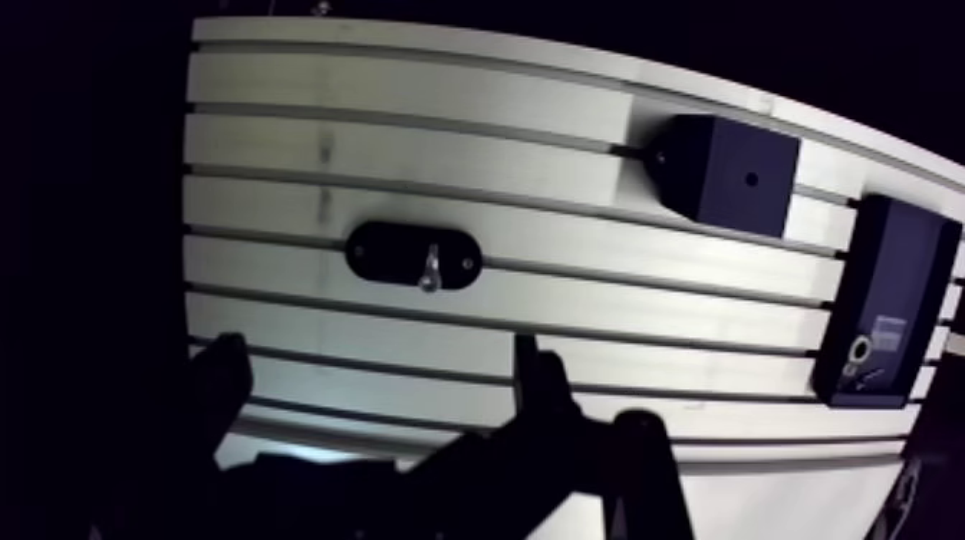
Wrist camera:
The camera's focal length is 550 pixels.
Would choosing the dark block near (721, 164) be an error if the request was for whichever of the dark block near (721, 164) and the black oblong fixture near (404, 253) is further left in the image? Answer: yes
After swapping the black oblong fixture with the dark block near (721, 164), is the dark block near (721, 164) on the left or right side of the black oblong fixture, as seen by the camera? Answer: left
